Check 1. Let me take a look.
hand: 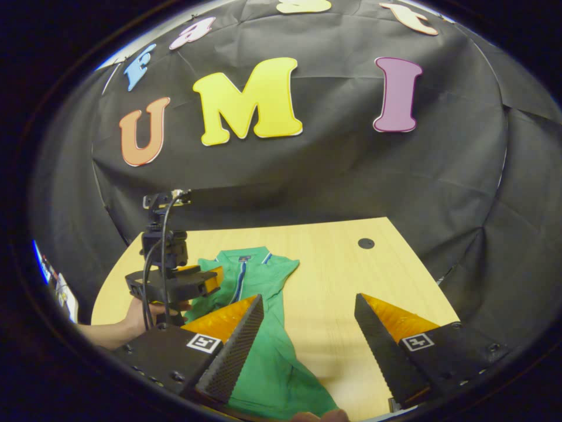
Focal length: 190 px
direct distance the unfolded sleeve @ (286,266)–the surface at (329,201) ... 31.6cm
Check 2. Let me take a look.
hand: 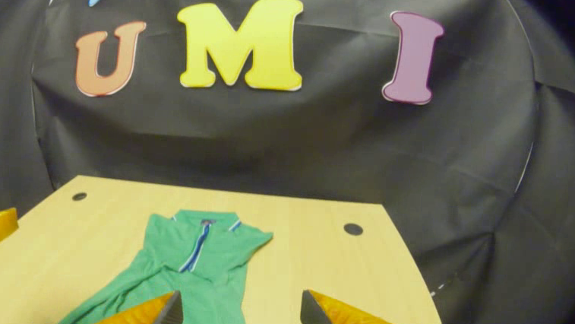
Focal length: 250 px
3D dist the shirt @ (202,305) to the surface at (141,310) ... 31.5cm
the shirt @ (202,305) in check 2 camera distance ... 33.4cm
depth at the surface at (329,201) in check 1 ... 66.5cm
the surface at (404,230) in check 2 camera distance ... 71.3cm
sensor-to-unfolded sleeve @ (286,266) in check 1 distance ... 50.1cm
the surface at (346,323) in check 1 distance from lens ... 32.4cm
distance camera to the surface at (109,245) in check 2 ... 41.8cm
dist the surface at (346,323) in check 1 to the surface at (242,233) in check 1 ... 50.1cm
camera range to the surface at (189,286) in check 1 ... 22.1cm
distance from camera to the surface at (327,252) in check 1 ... 54.9cm
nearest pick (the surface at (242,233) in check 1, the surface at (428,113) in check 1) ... The surface at (428,113) in check 1
